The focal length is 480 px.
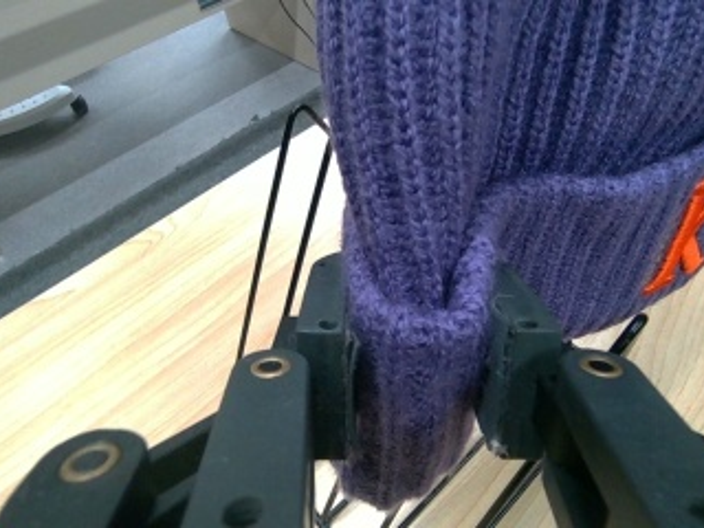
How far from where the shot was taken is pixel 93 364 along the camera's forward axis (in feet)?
1.119

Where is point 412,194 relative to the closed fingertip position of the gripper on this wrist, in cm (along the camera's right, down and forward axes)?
(-0.3, -1.7, -4.6)

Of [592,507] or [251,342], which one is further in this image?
[251,342]

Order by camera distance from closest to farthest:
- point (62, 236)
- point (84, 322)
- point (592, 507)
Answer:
point (592, 507), point (84, 322), point (62, 236)

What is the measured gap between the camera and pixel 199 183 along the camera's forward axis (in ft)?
4.476

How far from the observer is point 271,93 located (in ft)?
5.315

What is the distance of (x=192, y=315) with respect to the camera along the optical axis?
0.359 m

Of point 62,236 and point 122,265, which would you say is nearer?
point 122,265

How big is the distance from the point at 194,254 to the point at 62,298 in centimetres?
10.7

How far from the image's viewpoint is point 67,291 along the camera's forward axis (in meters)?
0.385

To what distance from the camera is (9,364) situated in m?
0.347

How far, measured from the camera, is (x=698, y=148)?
0.119 m

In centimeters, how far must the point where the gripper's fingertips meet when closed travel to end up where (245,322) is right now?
23.4

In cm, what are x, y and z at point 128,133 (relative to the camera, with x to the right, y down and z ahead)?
(-71.7, -42.1, 153.9)

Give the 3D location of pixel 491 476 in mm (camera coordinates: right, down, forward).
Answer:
(80, 122, 271)

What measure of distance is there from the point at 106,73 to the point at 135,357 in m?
1.814

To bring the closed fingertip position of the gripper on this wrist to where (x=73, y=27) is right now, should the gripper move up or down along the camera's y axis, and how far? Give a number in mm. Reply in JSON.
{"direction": "up", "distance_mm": 560}

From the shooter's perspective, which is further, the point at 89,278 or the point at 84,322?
the point at 89,278

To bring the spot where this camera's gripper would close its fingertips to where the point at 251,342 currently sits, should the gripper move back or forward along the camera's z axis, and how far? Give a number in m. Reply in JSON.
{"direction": "forward", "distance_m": 0.226}

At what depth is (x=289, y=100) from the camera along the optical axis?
1588mm

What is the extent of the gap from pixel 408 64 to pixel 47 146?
181.1cm

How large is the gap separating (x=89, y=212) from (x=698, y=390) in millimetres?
1418

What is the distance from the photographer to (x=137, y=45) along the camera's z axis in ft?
4.056

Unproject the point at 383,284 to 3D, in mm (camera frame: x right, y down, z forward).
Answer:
(5, 3, 73)

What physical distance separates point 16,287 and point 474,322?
4.594ft

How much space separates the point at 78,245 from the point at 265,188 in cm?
103.2

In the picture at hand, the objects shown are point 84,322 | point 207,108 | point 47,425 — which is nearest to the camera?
point 47,425
